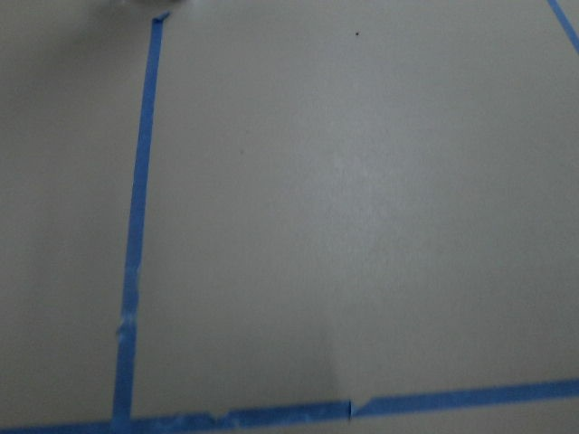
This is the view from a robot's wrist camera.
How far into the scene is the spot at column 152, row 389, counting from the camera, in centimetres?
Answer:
About 23.3 cm
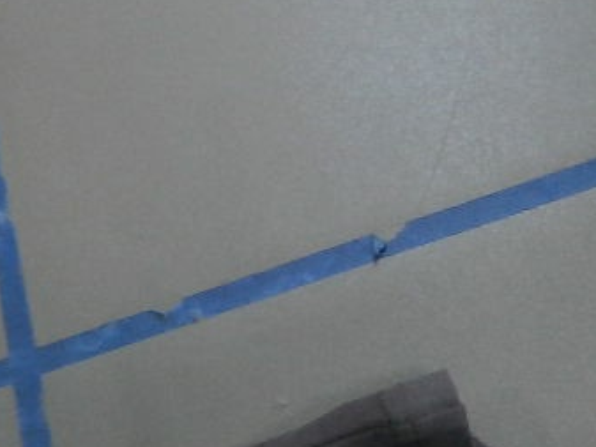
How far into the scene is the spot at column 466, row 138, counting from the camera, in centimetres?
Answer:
About 28.9 cm
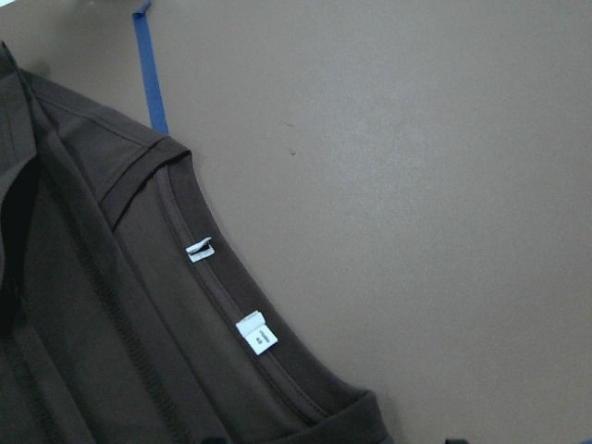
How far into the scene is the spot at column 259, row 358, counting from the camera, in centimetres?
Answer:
About 20.4 cm
